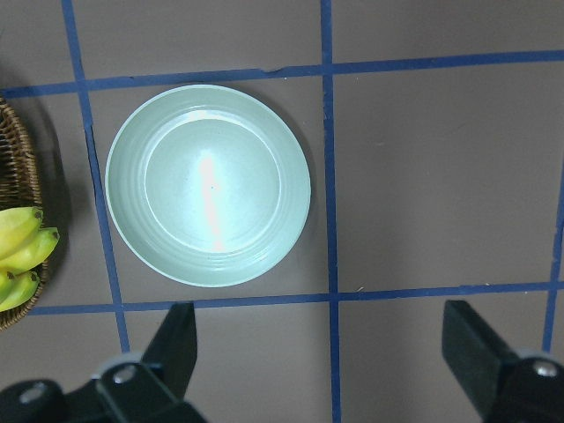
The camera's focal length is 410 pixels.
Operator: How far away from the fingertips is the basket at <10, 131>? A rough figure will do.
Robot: About 39 centimeters.
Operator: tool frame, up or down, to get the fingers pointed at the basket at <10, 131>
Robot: Up.
